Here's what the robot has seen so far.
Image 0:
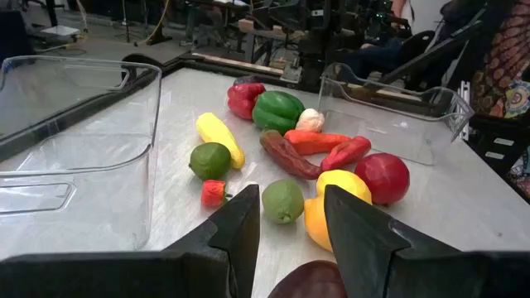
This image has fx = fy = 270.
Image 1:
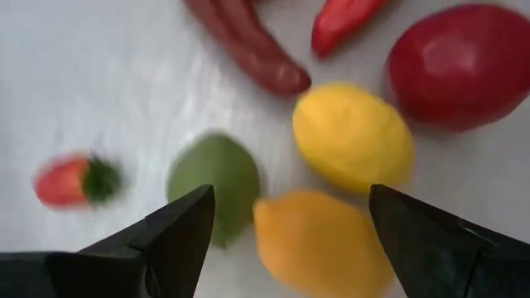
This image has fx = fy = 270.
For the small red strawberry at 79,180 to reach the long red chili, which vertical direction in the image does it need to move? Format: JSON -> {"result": "up"}
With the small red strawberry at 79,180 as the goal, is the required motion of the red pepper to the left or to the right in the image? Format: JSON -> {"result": "left"}
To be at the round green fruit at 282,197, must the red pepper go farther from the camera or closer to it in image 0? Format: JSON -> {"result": "closer"}
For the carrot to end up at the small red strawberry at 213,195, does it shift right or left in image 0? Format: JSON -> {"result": "left"}
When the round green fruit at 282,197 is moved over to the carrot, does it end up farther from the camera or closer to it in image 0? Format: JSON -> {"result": "farther"}
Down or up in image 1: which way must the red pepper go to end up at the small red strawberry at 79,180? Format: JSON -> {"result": "down"}
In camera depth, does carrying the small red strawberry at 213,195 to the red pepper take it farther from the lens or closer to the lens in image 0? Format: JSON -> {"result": "farther"}
